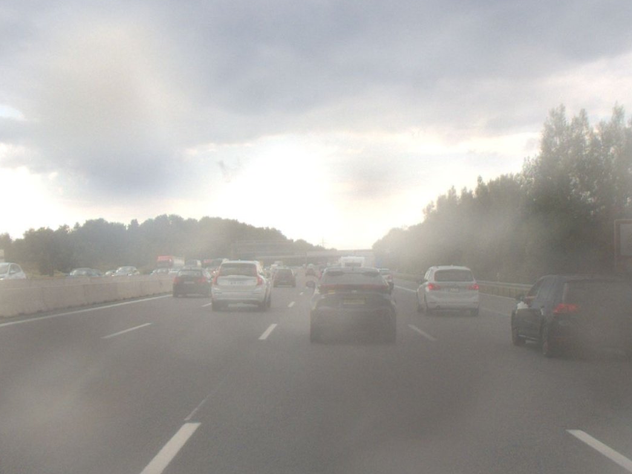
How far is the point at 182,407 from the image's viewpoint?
10.3 m

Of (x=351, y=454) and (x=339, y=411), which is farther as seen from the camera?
(x=339, y=411)

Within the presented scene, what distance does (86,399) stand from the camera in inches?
434

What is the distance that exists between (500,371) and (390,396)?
131 inches

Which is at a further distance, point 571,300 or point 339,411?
point 571,300

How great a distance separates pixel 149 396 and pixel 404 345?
8.14 metres

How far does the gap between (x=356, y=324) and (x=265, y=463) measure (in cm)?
1125

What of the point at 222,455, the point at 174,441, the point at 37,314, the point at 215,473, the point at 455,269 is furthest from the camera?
the point at 455,269

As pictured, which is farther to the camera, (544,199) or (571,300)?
(544,199)

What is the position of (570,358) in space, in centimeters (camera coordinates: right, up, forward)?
(419, -190, 1599)

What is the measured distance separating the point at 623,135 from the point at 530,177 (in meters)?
5.27

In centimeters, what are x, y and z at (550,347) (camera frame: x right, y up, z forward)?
(387, -175, 1607)

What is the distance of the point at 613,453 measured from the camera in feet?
26.1

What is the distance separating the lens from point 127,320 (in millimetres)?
27120

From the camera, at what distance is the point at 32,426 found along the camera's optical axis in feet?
30.4

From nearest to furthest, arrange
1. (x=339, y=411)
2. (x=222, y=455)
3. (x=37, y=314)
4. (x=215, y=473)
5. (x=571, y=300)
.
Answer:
(x=215, y=473) → (x=222, y=455) → (x=339, y=411) → (x=571, y=300) → (x=37, y=314)

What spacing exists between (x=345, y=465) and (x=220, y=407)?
333 cm

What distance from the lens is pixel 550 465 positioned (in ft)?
24.6

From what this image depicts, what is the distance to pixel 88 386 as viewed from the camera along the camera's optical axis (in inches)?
486

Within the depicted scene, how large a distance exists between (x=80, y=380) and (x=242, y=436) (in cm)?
472

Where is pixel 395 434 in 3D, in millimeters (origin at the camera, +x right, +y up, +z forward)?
(721, -1711, 8846)

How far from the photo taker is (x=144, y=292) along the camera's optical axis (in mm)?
52036

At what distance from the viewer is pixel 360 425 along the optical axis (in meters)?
9.33
